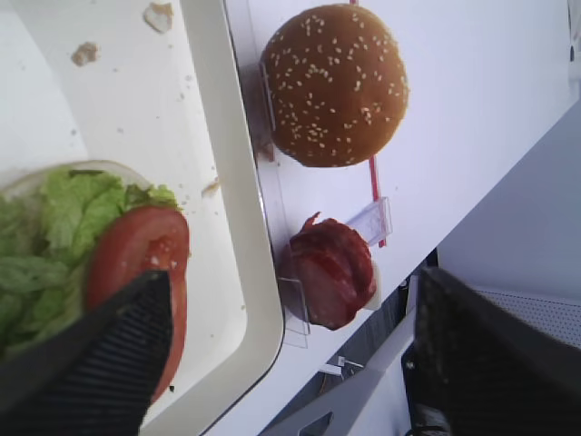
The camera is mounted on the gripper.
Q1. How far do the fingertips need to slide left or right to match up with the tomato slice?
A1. The left/right displacement of the tomato slice relative to the tool tip is 6.0 centimetres to the left.

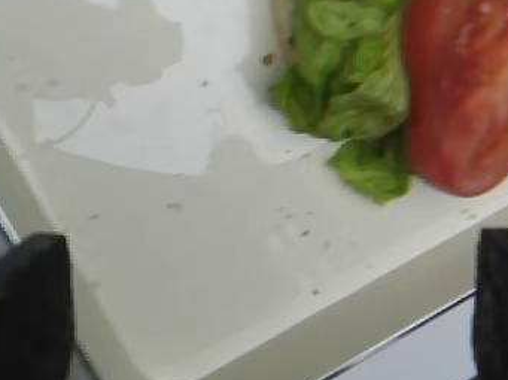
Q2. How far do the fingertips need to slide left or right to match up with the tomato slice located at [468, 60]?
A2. The left/right displacement of the tomato slice located at [468, 60] relative to the tool tip is 6.5 centimetres to the right.

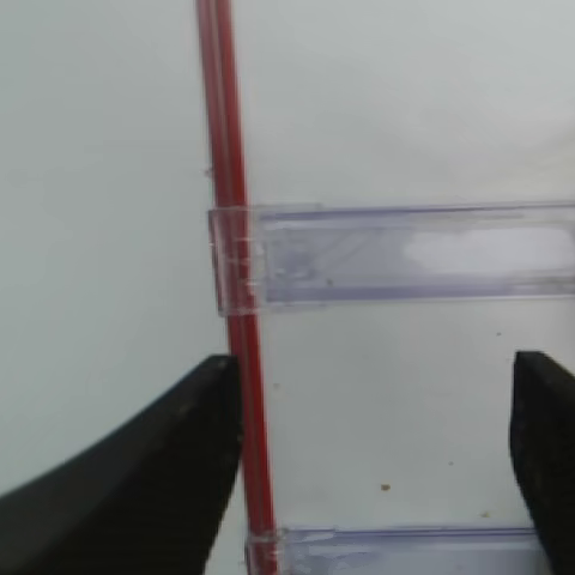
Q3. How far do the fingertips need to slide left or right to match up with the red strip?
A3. The left/right displacement of the red strip relative to the tool tip is 4.8 centimetres to the left.

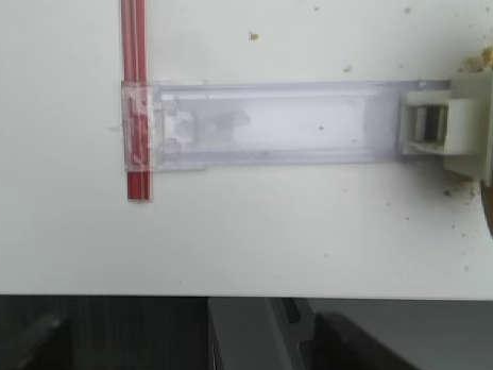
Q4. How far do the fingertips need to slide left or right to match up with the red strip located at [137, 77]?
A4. The left/right displacement of the red strip located at [137, 77] relative to the tool tip is 2.3 centimetres to the left.

